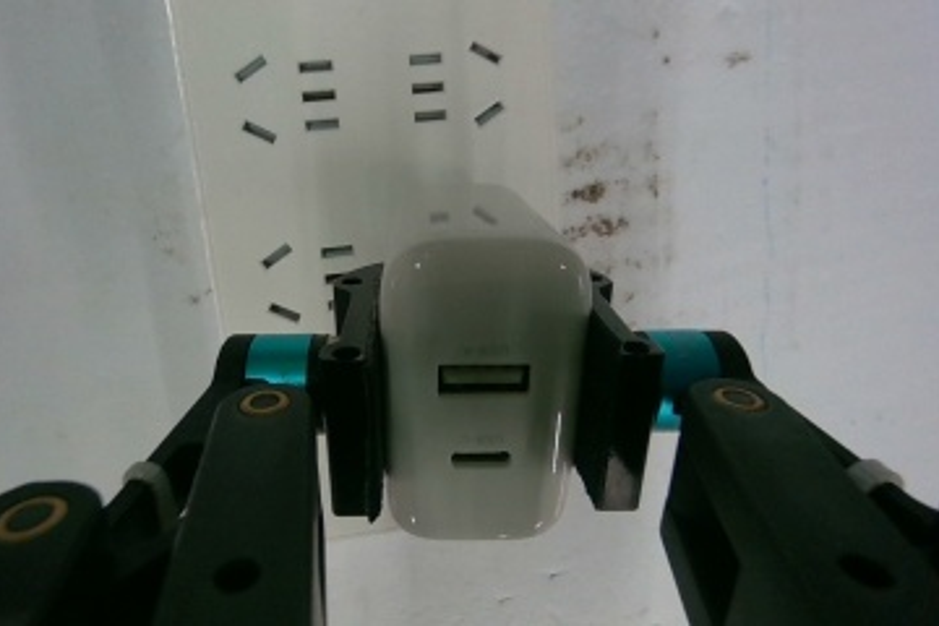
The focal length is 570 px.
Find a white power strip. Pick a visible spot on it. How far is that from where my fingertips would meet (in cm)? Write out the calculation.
Where the fingertips would meet: pixel (455, 356), depth: about 11.2 cm
White power strip: pixel (371, 103), depth: about 13.0 cm
Forward = object depth - fingertip depth = 13.0 - 11.2 = 1.8 cm
Right of the fingertips: about -1.8 cm
Down from the fingertips: about -5.7 cm
Straight-line distance = sqrt(forward^2 + right^2 + down^2) = sqrt(1.8^2 + (-1.8)^2 + (-5.7)^2) = 6.2 cm
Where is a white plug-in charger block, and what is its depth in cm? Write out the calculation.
Location: (486, 285)
Edge pixels: (387, 363), (580, 363)
Size in the image = 580 - 387 = 193 px
Real size: about 3.1 cm
Distance from the camera = focal length * real size / size in the image = 570 * 3.1 / 193 = 9.2 cm
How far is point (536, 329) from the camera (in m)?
0.09
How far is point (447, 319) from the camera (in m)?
0.09
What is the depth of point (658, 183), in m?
0.17
